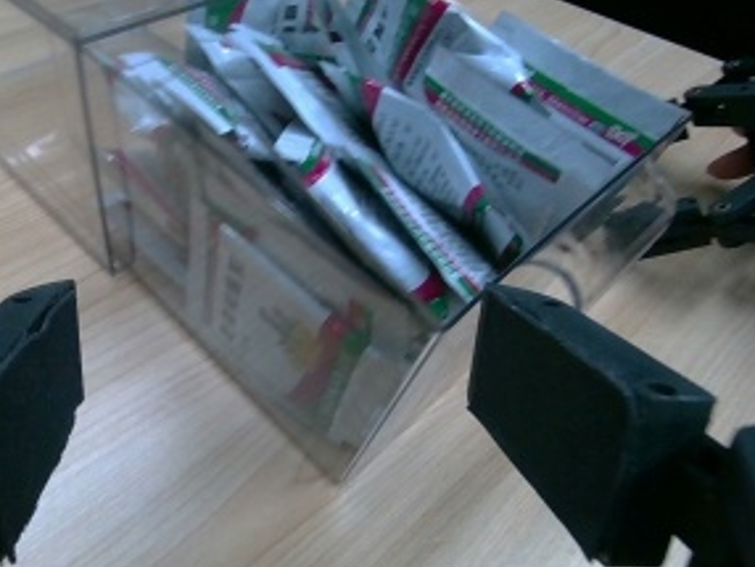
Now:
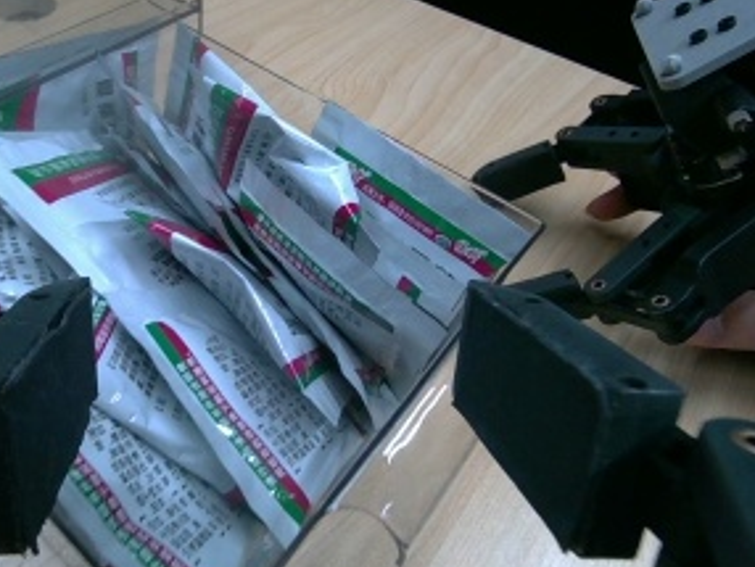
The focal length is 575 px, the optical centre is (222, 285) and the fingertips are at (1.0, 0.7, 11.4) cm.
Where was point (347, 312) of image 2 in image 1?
[511, 174]
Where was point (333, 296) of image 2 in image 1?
[504, 156]
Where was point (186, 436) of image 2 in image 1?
[390, 236]
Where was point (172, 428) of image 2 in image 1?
[380, 230]
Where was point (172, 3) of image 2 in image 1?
out of view
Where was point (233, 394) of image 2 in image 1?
[422, 218]
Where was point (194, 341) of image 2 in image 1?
[389, 179]
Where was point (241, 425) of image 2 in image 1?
[431, 236]
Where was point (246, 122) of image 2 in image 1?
[436, 19]
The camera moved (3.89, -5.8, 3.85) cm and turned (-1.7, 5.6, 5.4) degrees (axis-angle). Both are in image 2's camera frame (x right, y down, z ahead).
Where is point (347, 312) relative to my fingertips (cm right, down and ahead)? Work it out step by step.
Same point in image 1: (511, 174)
Lens distortion: small
Without the rotation = (511, 174) rotated by (1.7, -5.6, -5.4) degrees = (434, 138)
Disparity in y = 138 - 312 = -174 px
Pixels from centre = 138 - 285 = -147 px
Depth = (focal length * move down - pixels from centre * move ahead) / disparity = (575 * (-5.8) - (-147) * 3.85) / (-174) = (-3335 - (-565.95)) / (-174) = -2769.05 / (-174) = 15.9 cm
Right of the camera = (x - centre x) * depth / focal length = (347 - 222) * 15.9 / 575 = 3.5 cm
Down from the camera = (y - centre y) * depth / focal length = (312 - 285) * 15.9 / 575 = 0.7 cm
Offset = (right, down, depth) - fingertips = (3.5, 0.7, 15.9) - (1.0, 0.7, 11.4) = (2.5, 0.0, 4.5) cm
Between the fingers? no
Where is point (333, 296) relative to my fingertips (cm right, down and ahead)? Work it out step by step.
Same point in image 1: (504, 156)
Lens distortion: small
Without the rotation = (504, 156) rotated by (1.7, -5.6, -5.4) degrees = (426, 121)
Disparity in y = 121 - 296 = -175 px
Pixels from centre = 121 - 285 = -164 px
Depth = (focal length * move down - pixels from centre * move ahead) / disparity = (575 * (-5.8) - (-164) * 3.85) / (-175) = (-3335 - (-631.4)) / (-175) = -2703.6 / (-175) = 15.4 cm
Right of the camera = (x - centre x) * depth / focal length = (333 - 222) * 15.4 / 575 = 3.0 cm
Down from the camera = (y - centre y) * depth / focal length = (296 - 285) * 15.4 / 575 = 0.3 cm
Offset = (right, down, depth) - fingertips = (3.0, 0.3, 15.4) - (1.0, 0.7, 11.4) = (2.0, -0.4, 4.0) cm
Between the fingers? no
